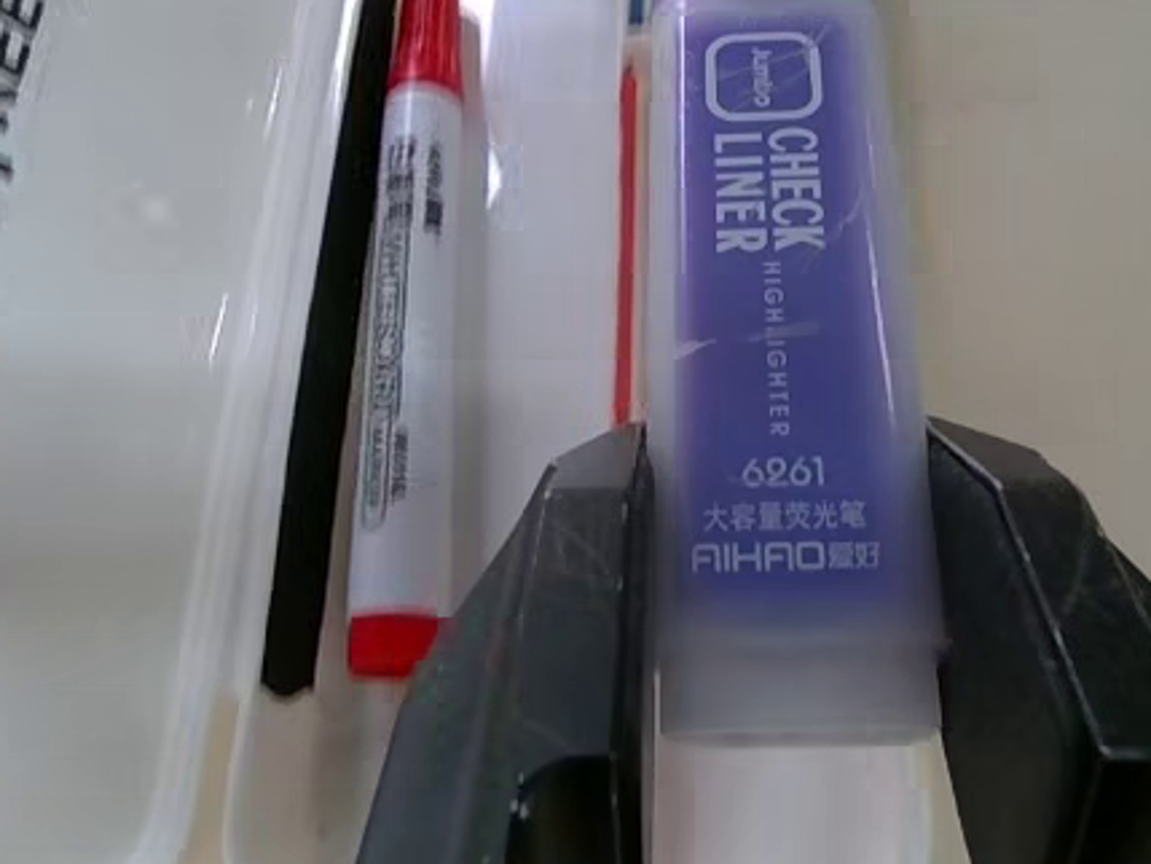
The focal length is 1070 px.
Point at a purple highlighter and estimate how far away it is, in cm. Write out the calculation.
Pixel: (776, 296)
Edge pixels: (652, 264), (901, 255)
Size in pixels = √((901 − 652)² + (264 − 255)²) = 249 px
Actual size ≈ 2.4 cm
Distance = focal length × actual size / size in pixels = 1070 × 2.4 / 249 = 10.3 cm
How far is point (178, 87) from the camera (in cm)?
16.7
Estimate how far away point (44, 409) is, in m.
0.14
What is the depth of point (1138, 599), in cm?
7.1
